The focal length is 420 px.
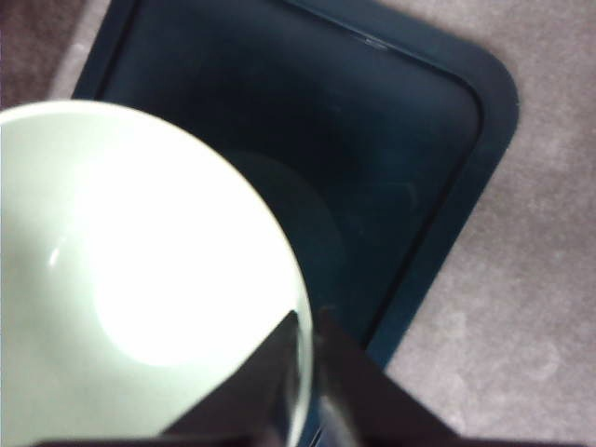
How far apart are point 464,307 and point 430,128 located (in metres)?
0.068

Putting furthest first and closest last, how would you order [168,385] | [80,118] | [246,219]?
[168,385]
[246,219]
[80,118]

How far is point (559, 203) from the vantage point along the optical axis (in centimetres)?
15.2

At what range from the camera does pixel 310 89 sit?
0.528 feet

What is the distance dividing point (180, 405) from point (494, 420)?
0.384ft

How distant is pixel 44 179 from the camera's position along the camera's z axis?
0.139m

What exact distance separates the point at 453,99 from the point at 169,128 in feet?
0.326

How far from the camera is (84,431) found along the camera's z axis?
0.148m

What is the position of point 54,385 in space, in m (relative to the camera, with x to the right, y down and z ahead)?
(-0.091, 0.059, 0.153)

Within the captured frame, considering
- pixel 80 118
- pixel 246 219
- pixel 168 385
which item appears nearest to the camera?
pixel 80 118

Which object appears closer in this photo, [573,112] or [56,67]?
[573,112]

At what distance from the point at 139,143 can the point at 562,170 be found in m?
0.145

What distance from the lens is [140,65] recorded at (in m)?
0.171

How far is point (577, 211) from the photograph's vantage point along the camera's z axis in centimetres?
15.1

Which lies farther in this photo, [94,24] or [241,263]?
[94,24]

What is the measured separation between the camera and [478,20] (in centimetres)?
15.3

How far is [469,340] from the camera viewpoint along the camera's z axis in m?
0.159

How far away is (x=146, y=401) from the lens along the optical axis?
0.157 metres

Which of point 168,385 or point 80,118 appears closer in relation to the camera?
point 80,118

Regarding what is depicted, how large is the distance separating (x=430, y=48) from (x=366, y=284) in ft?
0.289

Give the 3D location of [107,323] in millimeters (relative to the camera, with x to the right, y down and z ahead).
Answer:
(-78, 40, 166)

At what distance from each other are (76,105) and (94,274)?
0.073 m

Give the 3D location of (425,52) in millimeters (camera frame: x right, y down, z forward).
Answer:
(42, -60, 150)
